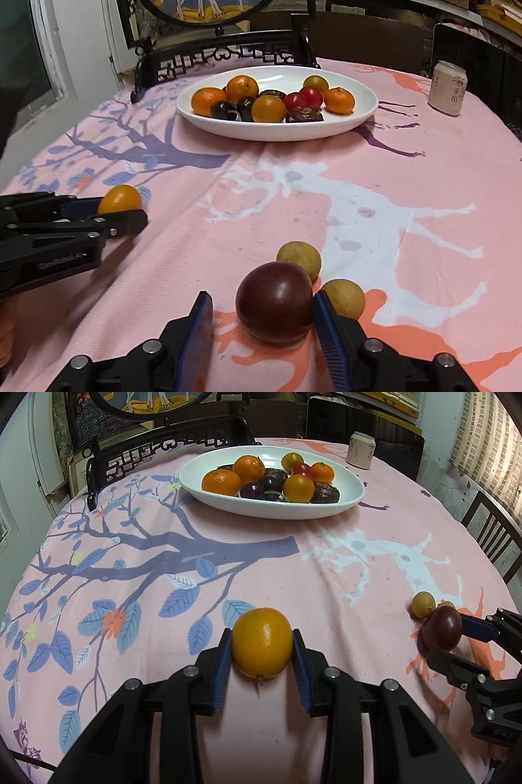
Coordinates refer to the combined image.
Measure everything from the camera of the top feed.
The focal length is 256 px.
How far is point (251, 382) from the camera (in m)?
0.112
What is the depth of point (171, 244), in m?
0.171
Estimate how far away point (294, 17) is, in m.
0.384
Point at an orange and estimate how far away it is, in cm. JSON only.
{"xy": [120, 200], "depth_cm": 17.3}
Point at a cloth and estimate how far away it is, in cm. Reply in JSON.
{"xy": [433, 169], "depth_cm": 21.3}
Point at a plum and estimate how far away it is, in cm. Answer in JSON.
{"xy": [275, 303], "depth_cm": 10.5}
